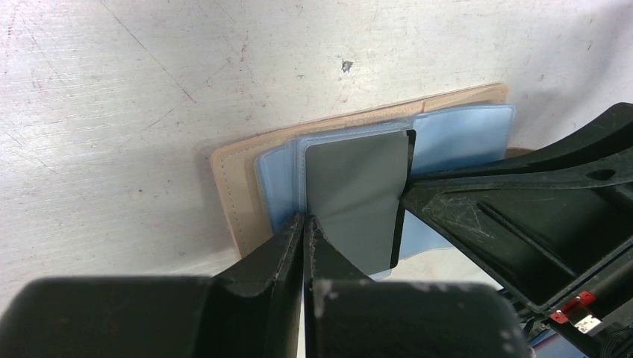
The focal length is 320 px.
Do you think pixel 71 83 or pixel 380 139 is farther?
pixel 380 139

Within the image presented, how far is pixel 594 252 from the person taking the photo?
0.444 ft

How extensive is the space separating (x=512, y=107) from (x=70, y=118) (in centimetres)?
20.3

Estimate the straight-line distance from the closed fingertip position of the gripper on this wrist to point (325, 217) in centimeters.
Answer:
1.1

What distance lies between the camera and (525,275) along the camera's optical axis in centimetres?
14.9

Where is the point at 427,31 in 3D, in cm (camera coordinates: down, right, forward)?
(-6.6, 4.9, 13.9)

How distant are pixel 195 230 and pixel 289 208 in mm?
41

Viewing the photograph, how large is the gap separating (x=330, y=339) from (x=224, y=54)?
10.4 cm

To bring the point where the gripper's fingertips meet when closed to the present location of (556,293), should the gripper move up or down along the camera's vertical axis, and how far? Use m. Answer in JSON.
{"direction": "down", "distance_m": 0.032}

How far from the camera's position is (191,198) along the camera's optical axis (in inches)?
5.11

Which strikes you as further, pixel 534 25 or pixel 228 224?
pixel 534 25

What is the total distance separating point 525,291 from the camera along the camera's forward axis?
0.482 ft

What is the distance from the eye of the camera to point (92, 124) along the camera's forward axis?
0.103 metres

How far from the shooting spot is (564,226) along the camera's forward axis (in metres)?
0.141

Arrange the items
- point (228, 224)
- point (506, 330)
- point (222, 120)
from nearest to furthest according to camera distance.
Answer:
point (506, 330) < point (222, 120) < point (228, 224)

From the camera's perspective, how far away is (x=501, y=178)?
14.4 centimetres

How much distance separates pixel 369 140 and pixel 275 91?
0.159 ft

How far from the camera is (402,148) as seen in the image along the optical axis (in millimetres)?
156

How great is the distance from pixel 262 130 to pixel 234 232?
48 mm

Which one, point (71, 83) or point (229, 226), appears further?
point (229, 226)

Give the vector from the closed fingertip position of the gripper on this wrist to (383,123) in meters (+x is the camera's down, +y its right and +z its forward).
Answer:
(-0.045, 0.037, 0.001)

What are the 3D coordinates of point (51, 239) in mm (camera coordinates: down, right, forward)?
(20, -94, 114)

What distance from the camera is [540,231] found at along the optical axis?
14.4 cm

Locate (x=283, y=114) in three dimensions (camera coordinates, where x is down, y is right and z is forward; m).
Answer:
(-0.027, -0.013, 0.129)

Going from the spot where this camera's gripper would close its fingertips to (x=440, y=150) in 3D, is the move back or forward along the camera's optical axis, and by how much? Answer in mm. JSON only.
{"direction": "forward", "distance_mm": 19}

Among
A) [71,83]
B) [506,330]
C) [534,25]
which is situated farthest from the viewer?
[534,25]

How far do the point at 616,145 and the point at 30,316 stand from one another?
0.677ft
